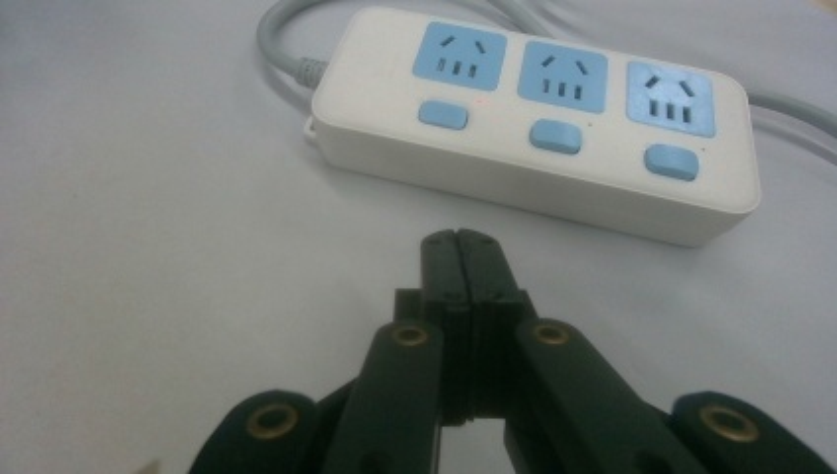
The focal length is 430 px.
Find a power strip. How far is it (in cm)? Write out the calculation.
Pixel: (597, 137)
Edges: (323, 77), (757, 171)
Apparent size = √((757 − 323)² + (171 − 77)²) = 444 px
Real size ≈ 16.6 cm
Depth = focal length × real size / apparent size = 430 × 16.6 / 444 = 16.1 cm
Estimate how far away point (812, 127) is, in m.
0.205
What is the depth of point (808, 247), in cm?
17.5
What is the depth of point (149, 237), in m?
0.166
